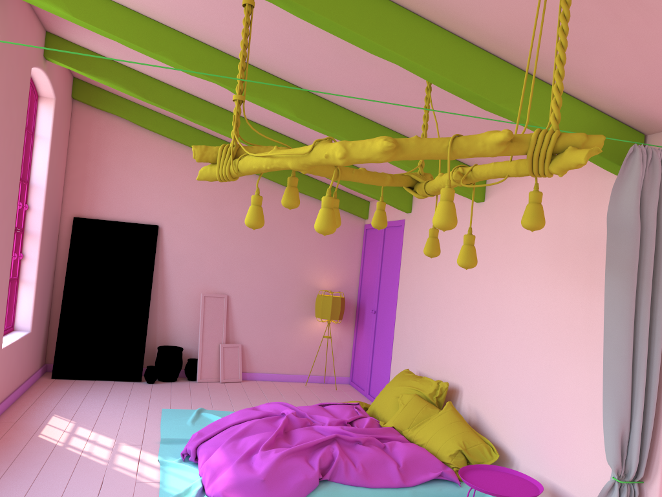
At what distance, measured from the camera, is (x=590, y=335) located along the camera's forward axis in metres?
4.07

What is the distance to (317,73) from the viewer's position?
4.71 m

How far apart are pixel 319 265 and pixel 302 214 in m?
0.84

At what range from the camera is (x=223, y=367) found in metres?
8.43

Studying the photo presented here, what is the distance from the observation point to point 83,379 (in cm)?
775

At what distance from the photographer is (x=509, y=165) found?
2.57 m

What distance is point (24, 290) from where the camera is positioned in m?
7.01

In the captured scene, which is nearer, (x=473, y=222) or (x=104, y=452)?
(x=104, y=452)

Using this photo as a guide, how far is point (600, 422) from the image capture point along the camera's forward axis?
3896 millimetres

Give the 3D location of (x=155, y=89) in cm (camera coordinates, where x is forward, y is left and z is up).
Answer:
(659, 202, 190)

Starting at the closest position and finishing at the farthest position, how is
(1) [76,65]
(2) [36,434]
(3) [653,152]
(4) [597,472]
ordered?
(3) [653,152] < (4) [597,472] < (2) [36,434] < (1) [76,65]

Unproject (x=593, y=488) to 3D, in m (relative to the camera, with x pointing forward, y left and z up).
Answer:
(3.89, -1.78, -1.59)

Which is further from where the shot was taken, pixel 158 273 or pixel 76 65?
pixel 158 273

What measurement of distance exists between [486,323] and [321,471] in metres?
2.08

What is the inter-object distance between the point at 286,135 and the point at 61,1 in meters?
2.91

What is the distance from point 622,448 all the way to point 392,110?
10.1 feet

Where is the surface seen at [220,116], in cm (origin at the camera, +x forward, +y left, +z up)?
(678, 131, 164)

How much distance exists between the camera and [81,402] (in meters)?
6.68

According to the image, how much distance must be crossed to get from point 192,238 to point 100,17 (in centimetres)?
417

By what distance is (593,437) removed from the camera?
3941 mm

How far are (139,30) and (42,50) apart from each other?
6.90ft

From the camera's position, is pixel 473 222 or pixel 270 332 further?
pixel 270 332

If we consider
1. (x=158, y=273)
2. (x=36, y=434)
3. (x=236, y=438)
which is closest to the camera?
(x=236, y=438)
